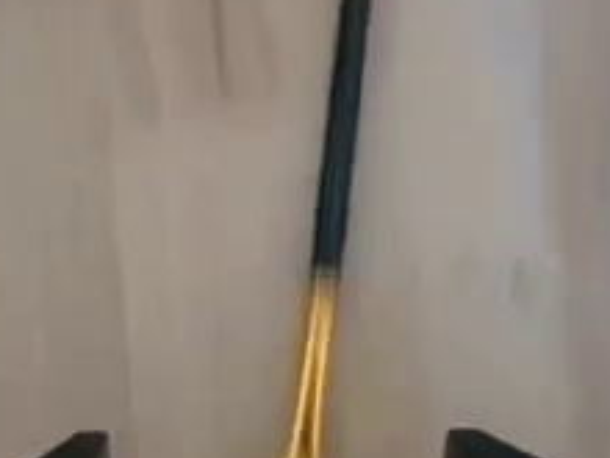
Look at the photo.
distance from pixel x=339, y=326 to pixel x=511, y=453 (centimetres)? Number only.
4.6
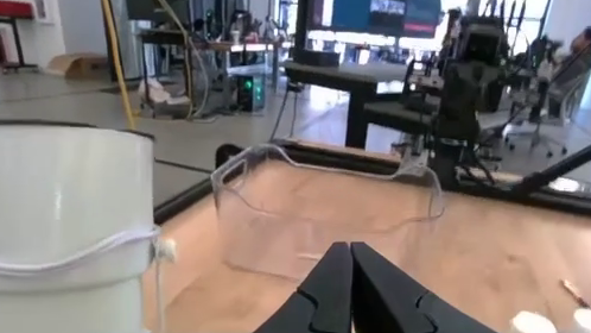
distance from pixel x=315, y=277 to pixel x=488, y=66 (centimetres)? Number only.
53.1
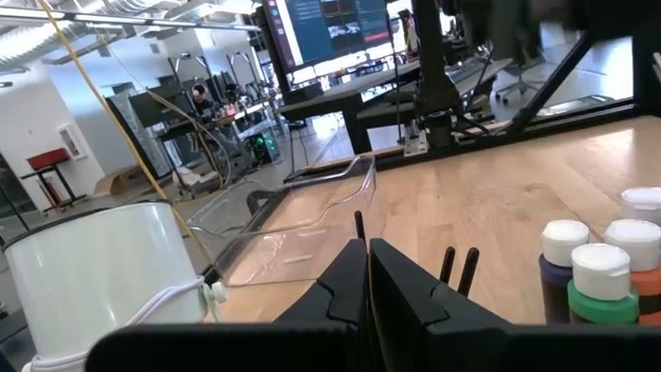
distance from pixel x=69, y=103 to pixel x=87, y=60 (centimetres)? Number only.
73.0
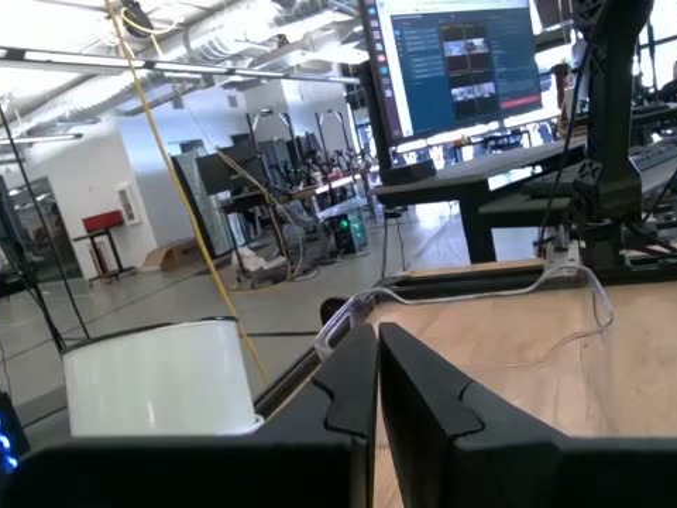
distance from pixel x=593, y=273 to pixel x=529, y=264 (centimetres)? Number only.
12.4
